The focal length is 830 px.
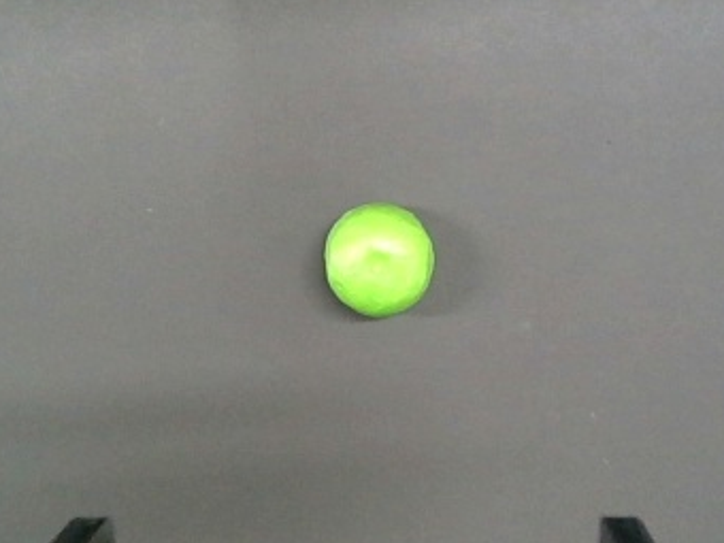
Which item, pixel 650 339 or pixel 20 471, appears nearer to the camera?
pixel 650 339

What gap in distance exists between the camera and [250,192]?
613 mm

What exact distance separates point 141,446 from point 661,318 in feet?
1.344

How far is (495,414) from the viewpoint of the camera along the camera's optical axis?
2.064 feet

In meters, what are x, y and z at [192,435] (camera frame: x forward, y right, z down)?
(0.645, -0.130, 0.127)

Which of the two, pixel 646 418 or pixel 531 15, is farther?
pixel 646 418

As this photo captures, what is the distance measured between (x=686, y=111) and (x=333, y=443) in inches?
14.26

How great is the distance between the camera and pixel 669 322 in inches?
24.03

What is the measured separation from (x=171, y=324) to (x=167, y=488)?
13.2 centimetres

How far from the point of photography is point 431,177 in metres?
0.604

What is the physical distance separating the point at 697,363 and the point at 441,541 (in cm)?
24.1

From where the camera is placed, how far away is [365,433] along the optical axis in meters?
0.637

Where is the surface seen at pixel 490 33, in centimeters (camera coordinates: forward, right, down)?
(58.5, 9.3, -17.1)

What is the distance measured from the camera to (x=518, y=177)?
0.600 metres

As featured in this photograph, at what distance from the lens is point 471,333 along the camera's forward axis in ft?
2.035

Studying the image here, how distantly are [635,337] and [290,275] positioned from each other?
26.3cm

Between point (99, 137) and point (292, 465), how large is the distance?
288mm

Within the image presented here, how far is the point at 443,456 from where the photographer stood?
637mm

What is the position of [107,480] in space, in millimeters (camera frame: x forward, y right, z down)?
(655, -199, 163)

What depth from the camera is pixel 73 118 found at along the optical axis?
2.005ft

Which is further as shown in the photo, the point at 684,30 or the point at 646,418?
the point at 646,418
